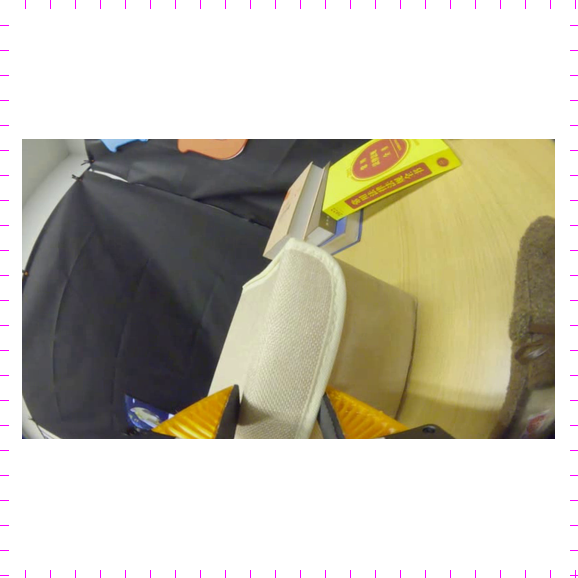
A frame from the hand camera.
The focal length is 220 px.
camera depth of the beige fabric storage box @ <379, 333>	174 mm
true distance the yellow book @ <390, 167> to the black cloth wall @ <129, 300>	1094 mm
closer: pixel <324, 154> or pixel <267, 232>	Pixel <324, 154>
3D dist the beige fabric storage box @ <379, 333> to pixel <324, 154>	710 mm
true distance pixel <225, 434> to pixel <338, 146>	794 mm
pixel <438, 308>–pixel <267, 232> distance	953 mm
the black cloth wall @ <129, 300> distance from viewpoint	829 mm
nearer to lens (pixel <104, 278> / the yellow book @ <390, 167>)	The yellow book @ <390, 167>
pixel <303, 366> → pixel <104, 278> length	1115 mm
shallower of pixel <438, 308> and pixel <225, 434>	Pixel <225, 434>
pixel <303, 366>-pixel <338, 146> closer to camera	Pixel <303, 366>
